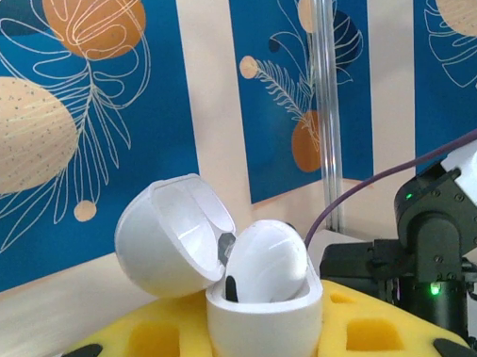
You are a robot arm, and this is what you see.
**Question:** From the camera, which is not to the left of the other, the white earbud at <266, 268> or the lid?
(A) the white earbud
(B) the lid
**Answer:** (A)

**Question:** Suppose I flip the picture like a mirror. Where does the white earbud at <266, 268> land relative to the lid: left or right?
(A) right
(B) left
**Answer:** (B)

